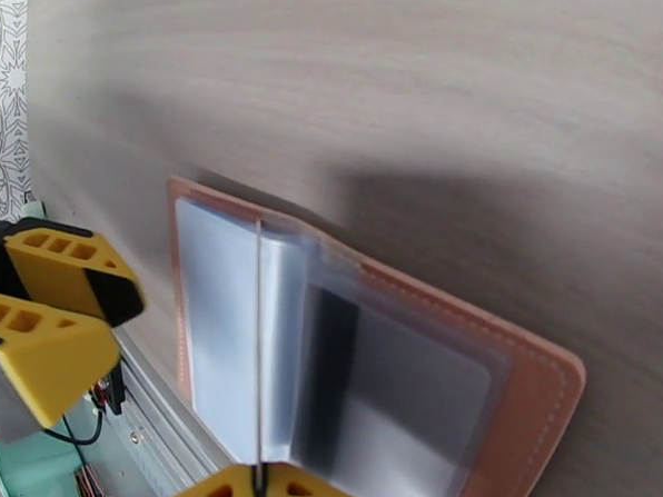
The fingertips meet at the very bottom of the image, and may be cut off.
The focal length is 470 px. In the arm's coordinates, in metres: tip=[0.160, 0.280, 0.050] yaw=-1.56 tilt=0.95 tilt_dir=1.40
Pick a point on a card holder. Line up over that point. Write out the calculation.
Card holder: at (326, 361)
Where the gripper would land: (383, 426)
Error right in the image: about -0.021 m
Error up in the image: about 0.009 m
Image right, in the arm's axes = (cos(yaw), sin(yaw)) = (cos(-1.56), sin(-1.56)) = (0.011, -1.000)
Image up, in the arm's axes = (-sin(yaw), cos(yaw)) = (1.000, 0.011)
Move = error right * image right + error up * image up = -0.021 * (0.011, -1.000) + 0.009 * (1.000, 0.011) = (0.009, 0.021) m
Goal = tip + move = (0.160, 0.280) + (0.009, 0.021) = (0.169, 0.301) m
Length of the move = sqrt(0.009^2 + 0.021^2) = 0.023 m
Lined up before the move (within 0.02 m)? 0.023 >= 0.02, so no
